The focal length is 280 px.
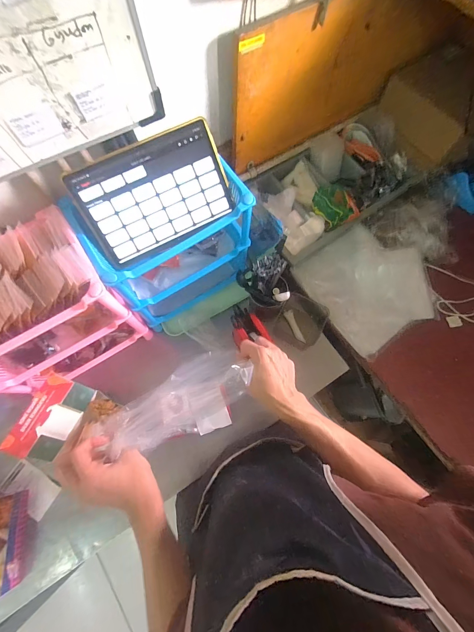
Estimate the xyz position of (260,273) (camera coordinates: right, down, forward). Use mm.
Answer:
(53, -94, 625)

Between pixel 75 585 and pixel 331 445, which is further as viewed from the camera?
pixel 75 585

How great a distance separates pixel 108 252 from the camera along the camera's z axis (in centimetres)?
50.8

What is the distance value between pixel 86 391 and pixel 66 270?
0.36m

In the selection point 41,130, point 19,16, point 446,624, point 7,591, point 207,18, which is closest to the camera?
point 446,624

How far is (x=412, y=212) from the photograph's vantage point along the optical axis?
804mm

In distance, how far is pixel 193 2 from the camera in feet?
1.45

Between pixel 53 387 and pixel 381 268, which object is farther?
pixel 381 268

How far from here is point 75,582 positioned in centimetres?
141.4

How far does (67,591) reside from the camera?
1388 mm

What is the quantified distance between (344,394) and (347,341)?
590 mm

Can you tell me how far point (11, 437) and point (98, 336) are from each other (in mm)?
277

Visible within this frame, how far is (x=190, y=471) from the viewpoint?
27.39 inches

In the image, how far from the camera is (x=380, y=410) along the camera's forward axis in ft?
3.17

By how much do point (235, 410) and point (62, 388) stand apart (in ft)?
1.32

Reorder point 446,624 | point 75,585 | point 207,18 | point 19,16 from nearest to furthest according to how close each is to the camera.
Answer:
1. point 446,624
2. point 19,16
3. point 207,18
4. point 75,585

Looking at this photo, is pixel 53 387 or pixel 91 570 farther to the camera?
pixel 91 570

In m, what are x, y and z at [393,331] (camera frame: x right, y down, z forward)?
(0.436, 0.043, 0.779)

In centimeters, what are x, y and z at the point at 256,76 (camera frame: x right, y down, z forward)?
(3.9, -48.5, 56.7)

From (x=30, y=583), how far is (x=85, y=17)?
1039 millimetres

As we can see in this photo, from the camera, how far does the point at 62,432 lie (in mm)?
655

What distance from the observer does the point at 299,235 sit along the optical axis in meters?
0.78

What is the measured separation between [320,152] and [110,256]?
67.3cm
